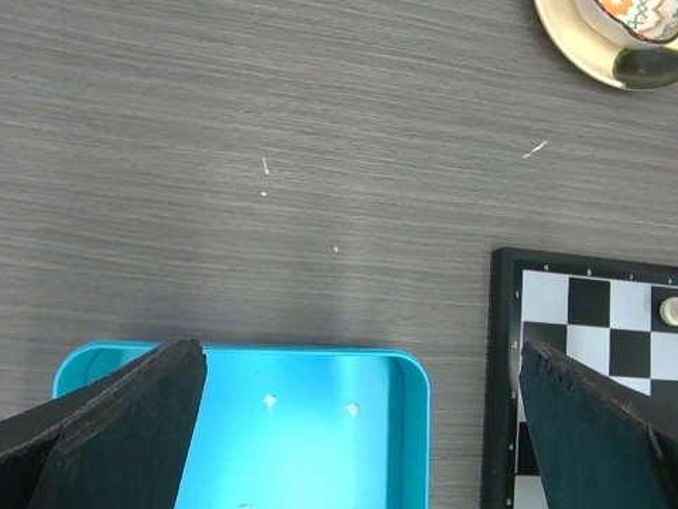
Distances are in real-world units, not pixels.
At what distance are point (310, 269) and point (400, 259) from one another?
0.191 ft

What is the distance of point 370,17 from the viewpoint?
37.7 cm

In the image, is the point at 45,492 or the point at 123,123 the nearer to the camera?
the point at 45,492

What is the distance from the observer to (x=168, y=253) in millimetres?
331

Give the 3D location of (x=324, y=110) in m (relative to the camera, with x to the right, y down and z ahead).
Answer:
(-0.009, -0.091, 0.361)

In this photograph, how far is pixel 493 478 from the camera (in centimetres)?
32.8

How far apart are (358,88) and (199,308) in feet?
0.57

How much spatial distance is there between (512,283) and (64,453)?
1.000ft

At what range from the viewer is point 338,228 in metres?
0.35

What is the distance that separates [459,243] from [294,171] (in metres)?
0.12

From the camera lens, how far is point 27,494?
0.239 ft

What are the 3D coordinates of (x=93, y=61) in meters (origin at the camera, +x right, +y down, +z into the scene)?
(-0.145, -0.114, 0.343)

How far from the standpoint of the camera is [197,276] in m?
0.33

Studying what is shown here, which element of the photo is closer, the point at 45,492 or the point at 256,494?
the point at 45,492

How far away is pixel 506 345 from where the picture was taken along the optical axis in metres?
0.34

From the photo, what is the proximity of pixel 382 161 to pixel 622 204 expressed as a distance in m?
0.18

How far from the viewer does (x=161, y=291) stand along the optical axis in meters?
0.33

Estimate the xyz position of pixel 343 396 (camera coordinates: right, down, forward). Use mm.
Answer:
(3, 86, 333)

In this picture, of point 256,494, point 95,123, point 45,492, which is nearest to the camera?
point 45,492

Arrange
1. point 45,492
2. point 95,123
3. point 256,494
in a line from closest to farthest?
point 45,492
point 256,494
point 95,123

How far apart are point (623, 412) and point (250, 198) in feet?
0.92

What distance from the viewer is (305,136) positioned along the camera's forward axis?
1.171 ft

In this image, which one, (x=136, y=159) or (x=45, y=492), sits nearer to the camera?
(x=45, y=492)
